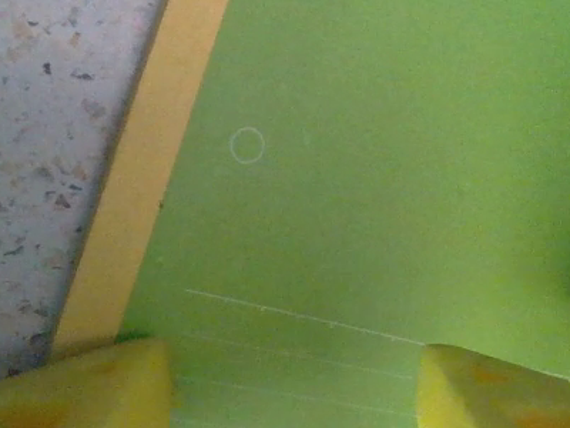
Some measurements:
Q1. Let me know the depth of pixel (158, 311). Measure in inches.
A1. Its depth is about 3.7 in.

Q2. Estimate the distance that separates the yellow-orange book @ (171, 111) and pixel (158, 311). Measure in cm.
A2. Looks like 3.3 cm.

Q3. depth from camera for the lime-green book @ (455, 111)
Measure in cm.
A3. The camera is 11.4 cm from the lime-green book @ (455, 111).

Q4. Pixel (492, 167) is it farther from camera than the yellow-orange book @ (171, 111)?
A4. Yes

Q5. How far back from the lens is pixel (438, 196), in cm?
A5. It's roughly 11.5 cm from the lens.

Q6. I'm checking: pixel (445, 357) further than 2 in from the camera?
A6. Yes

